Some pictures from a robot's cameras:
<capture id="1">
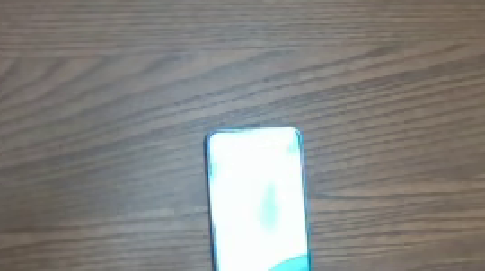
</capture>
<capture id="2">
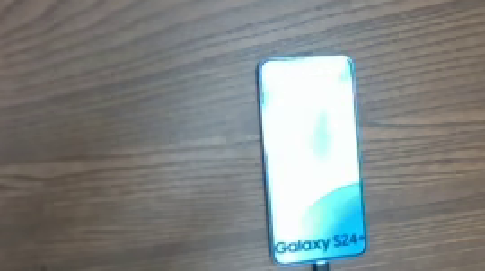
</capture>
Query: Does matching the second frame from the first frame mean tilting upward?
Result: No
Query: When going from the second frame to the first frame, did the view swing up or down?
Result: Up
